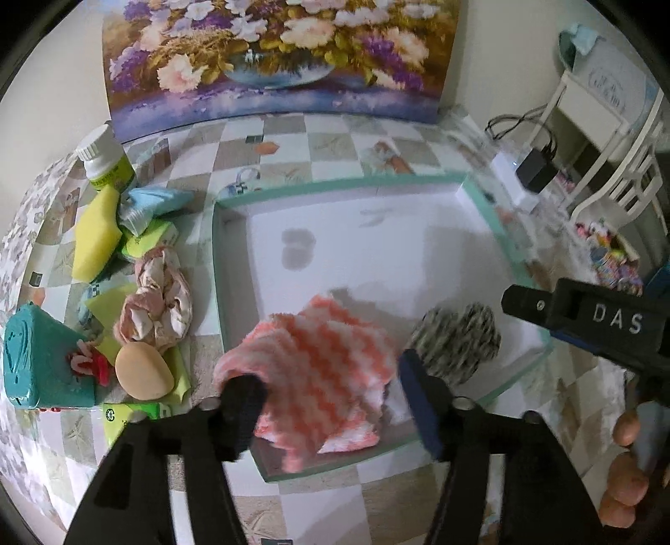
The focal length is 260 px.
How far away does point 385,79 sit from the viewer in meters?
0.31

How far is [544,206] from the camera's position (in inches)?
13.71

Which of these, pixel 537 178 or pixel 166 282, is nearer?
pixel 166 282

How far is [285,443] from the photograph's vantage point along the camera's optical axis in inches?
4.46

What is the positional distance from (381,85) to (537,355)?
0.45m

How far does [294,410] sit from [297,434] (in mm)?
14

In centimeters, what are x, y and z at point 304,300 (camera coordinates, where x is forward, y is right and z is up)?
(21.2, -2.5, -1.0)

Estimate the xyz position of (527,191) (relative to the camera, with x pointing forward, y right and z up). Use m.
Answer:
(0.304, 0.310, 0.155)

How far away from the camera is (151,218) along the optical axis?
19.5 cm

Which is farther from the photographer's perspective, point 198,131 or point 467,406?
point 198,131

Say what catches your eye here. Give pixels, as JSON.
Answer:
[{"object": "glossy flower painting", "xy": [276, 54]}]

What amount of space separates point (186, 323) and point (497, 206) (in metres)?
0.41

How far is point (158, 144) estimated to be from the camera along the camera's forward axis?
290mm

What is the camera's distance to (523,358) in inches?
8.34

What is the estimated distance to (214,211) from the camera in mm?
205

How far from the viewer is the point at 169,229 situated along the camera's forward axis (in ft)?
0.68

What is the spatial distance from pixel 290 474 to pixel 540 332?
275 millimetres

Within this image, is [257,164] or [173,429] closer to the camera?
[173,429]
